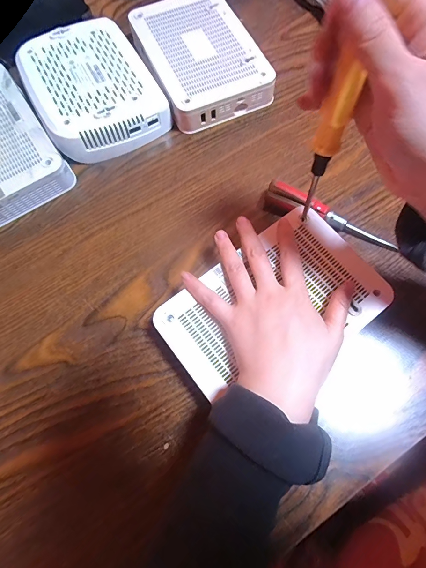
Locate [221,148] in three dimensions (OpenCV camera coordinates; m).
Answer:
(0.010, -0.151, 0.365)

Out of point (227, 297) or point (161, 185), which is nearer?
point (227, 297)

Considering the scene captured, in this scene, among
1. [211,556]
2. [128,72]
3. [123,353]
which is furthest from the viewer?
[128,72]

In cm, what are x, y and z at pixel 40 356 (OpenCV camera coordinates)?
(-15.3, 6.4, 29.5)

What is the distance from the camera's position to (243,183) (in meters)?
0.35

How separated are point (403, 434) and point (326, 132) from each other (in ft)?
0.80

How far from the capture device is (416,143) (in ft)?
0.50

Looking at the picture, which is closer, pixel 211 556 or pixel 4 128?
pixel 211 556

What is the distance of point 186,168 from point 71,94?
140 millimetres

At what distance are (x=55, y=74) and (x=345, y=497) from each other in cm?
48.9

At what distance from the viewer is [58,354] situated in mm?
295

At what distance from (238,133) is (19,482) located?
0.39m

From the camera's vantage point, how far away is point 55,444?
268 mm

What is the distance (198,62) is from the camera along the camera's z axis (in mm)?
368

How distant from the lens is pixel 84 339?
29.8cm

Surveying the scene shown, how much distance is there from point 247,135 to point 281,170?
5.9 centimetres

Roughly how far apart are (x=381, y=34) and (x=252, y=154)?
0.724ft

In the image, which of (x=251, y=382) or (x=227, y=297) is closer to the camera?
(x=251, y=382)

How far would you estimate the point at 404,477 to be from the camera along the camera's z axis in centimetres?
32.0

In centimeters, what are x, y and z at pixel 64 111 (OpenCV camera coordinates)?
(-15.2, -17.7, 34.2)

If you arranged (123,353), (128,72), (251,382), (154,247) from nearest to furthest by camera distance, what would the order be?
1. (251,382)
2. (123,353)
3. (154,247)
4. (128,72)

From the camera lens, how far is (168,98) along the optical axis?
0.36 metres

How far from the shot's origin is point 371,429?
0.27 metres
